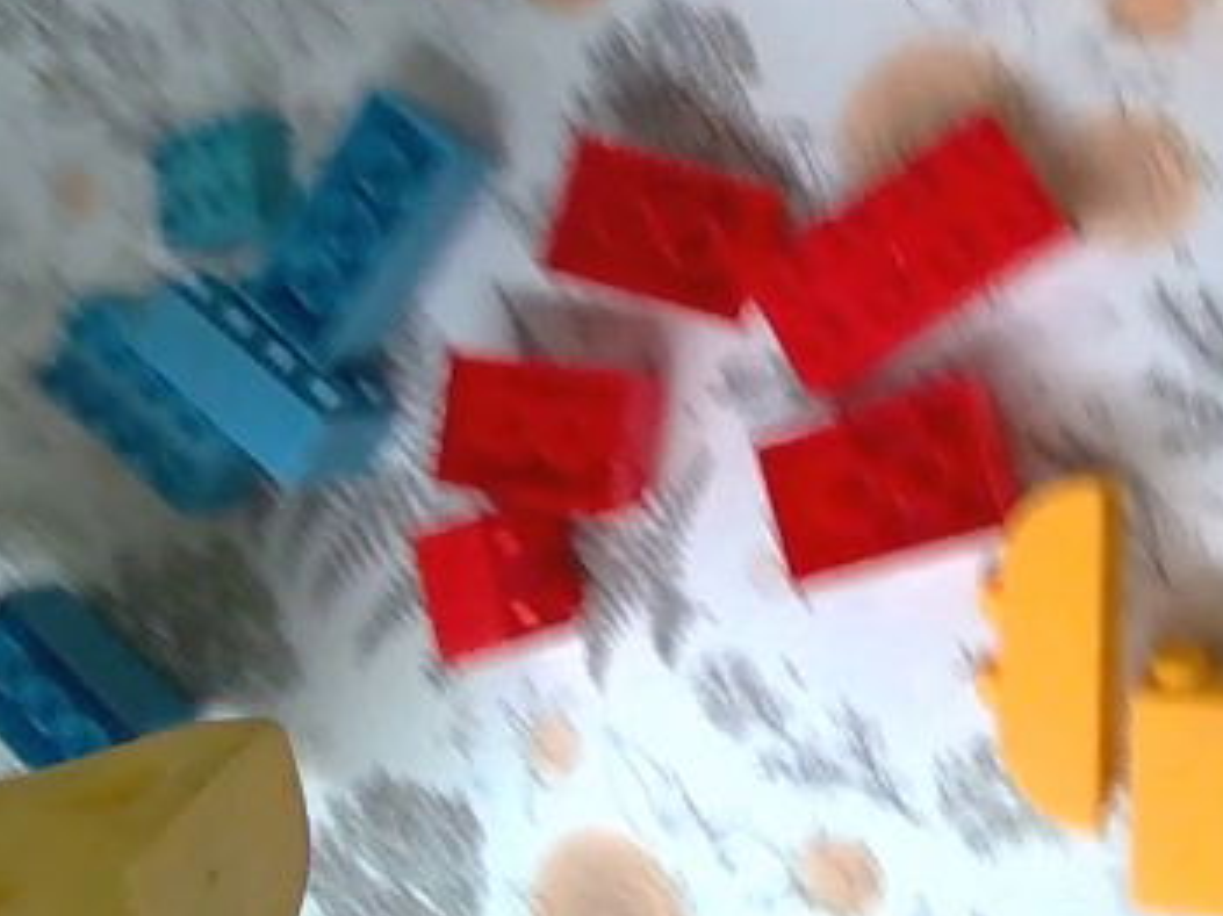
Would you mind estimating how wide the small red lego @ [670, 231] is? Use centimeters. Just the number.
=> 3.1
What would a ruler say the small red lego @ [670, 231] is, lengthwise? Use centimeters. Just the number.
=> 4.7
